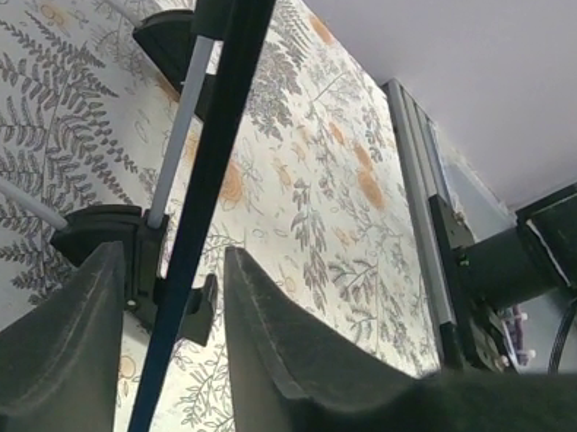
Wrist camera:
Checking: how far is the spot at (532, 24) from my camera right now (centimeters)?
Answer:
The spot at (532, 24) has a depth from the camera of 78.5 cm.
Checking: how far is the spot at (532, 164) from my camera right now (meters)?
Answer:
The spot at (532, 164) lies at roughly 0.927 m from the camera.
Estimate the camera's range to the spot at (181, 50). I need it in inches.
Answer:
From where the picture was taken, the spot at (181, 50) is about 13.7 in away.
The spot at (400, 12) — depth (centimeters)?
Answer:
The estimated depth of the spot at (400, 12) from the camera is 76.9 cm.
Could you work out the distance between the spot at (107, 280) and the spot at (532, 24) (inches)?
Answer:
The real-world distance between the spot at (107, 280) and the spot at (532, 24) is approximately 30.8 in.
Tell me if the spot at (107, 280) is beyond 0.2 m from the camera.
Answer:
no
